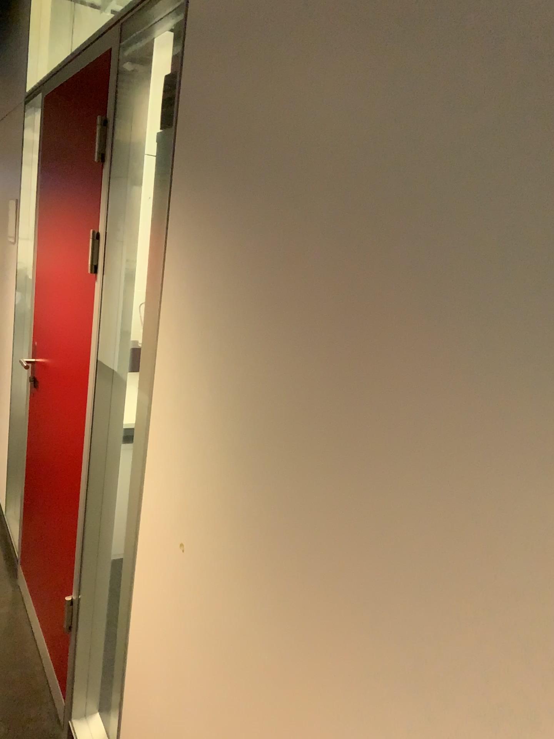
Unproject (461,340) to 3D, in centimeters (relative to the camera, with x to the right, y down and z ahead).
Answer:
(18, -2, 59)

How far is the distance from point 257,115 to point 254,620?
2.55ft

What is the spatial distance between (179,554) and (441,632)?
699 millimetres

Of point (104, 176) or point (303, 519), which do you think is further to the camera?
point (104, 176)

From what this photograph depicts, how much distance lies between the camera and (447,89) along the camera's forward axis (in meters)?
0.62

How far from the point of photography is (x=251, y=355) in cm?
96

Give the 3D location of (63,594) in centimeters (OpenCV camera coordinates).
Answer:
(-74, 81, 214)

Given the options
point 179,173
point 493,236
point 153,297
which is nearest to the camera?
point 493,236

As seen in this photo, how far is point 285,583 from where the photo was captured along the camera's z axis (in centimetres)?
86

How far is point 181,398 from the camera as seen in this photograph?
1.19 metres

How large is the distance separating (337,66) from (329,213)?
0.60ft

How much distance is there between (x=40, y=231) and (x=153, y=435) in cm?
128

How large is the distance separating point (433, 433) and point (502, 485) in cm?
9

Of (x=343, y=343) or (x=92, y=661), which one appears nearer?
(x=343, y=343)

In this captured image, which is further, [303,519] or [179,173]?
[179,173]

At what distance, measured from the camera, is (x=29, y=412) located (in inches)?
115

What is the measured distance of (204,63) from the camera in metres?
1.15

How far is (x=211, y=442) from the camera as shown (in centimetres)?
108

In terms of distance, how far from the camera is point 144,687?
4.47 ft

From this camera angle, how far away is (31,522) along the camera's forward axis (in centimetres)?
237

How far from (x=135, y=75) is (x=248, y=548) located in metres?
1.30

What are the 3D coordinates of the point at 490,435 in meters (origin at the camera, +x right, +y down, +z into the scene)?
(0.20, 0.07, 0.56)

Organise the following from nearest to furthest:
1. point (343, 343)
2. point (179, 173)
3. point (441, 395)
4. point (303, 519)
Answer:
point (441, 395), point (343, 343), point (303, 519), point (179, 173)
